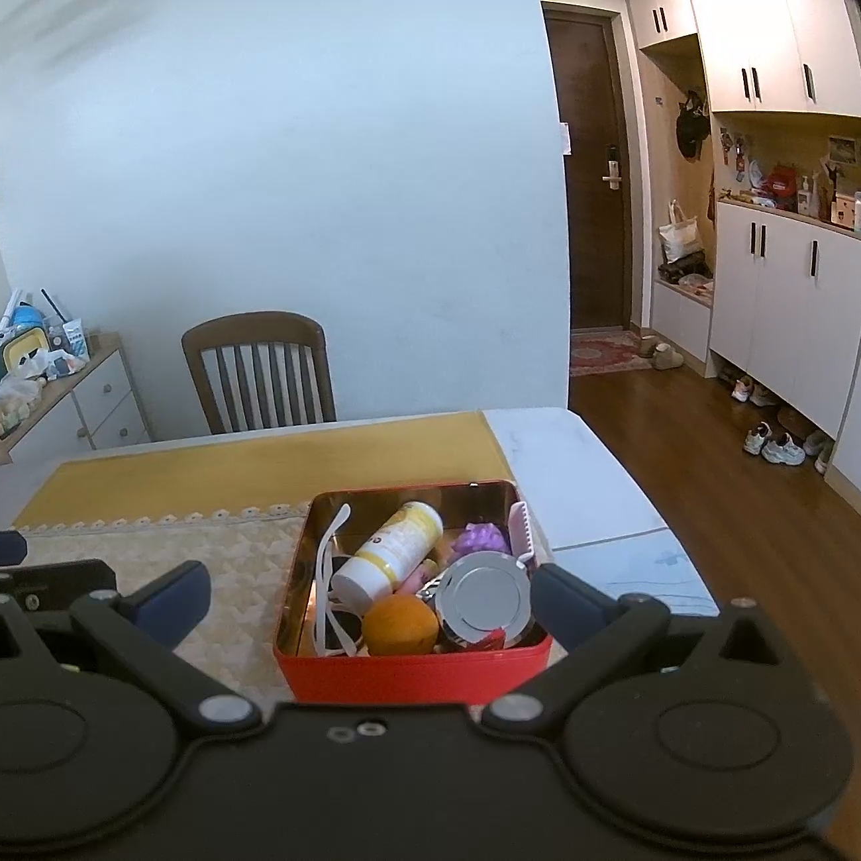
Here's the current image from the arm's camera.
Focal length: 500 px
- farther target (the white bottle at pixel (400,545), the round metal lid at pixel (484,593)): white bottle
